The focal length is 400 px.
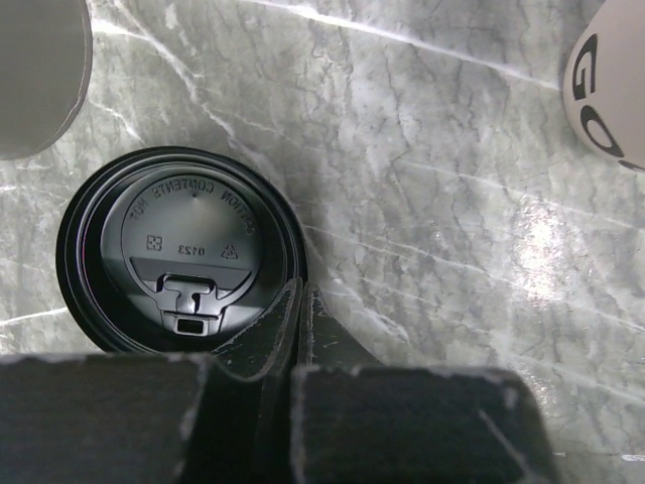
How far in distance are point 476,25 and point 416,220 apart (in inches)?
2.92

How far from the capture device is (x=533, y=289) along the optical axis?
158 millimetres

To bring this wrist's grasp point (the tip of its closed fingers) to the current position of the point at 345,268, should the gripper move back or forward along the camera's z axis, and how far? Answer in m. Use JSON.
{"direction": "forward", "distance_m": 0.020}

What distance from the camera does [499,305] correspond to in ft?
0.531

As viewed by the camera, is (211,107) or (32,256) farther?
(32,256)

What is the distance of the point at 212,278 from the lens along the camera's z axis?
0.167 m

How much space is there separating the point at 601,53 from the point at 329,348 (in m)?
0.110

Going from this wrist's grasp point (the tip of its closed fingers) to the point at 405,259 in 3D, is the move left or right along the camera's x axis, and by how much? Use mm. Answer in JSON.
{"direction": "right", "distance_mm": 41}

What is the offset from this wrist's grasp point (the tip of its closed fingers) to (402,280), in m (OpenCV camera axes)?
(0.040, -0.002, 0.017)

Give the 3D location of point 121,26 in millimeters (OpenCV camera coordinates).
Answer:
(-84, -91, 163)

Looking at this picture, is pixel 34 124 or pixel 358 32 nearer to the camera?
pixel 358 32

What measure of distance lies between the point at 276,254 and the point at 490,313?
3.62 inches

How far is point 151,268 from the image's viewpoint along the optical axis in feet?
0.547

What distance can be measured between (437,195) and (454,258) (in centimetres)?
2.7

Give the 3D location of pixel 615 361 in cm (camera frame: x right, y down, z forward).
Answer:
(12.0, 4.8, 15.9)

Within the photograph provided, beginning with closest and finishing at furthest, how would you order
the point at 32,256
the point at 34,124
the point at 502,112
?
1. the point at 502,112
2. the point at 34,124
3. the point at 32,256

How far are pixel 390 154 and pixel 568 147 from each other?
66mm

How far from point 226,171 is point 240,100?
0.101 ft

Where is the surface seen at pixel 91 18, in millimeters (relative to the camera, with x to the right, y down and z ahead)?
(-97, -95, 165)

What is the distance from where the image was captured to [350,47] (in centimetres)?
15.1

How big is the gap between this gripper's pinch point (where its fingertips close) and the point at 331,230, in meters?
0.031

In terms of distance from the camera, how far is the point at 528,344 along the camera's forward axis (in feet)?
0.536

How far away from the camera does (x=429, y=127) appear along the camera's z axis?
152 millimetres

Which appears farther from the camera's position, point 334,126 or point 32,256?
point 32,256

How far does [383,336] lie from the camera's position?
0.173m

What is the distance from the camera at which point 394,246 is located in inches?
6.45

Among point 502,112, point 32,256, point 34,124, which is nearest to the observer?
point 502,112
